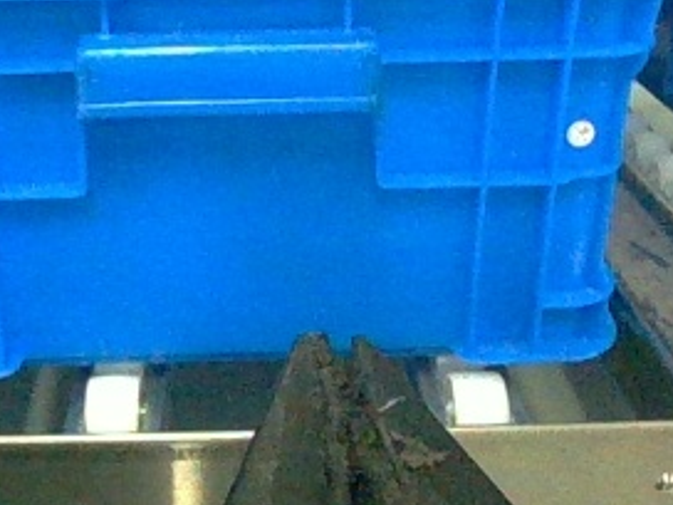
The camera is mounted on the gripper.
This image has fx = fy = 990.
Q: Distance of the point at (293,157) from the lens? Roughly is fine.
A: 36 centimetres from the camera.
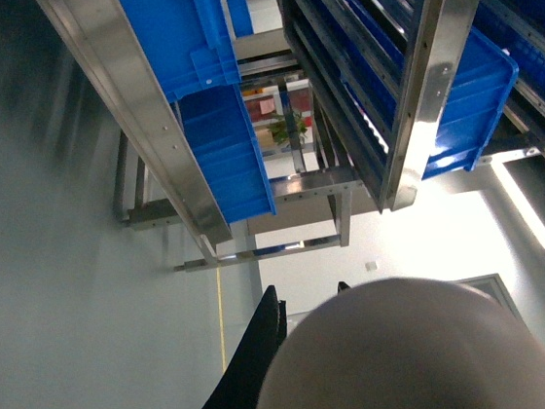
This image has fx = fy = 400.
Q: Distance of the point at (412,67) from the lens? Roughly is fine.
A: 72 centimetres from the camera.
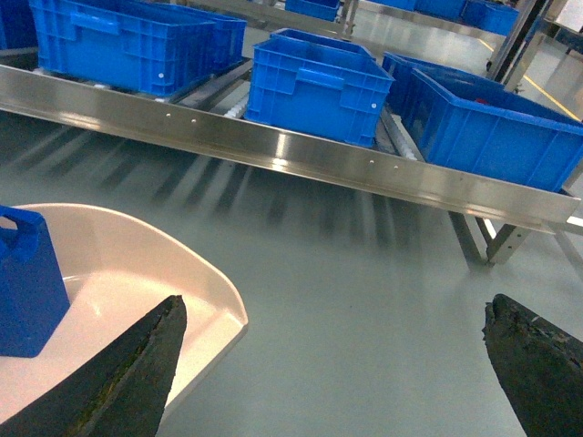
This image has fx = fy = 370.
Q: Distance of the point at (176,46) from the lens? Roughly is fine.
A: 85 centimetres from the camera.
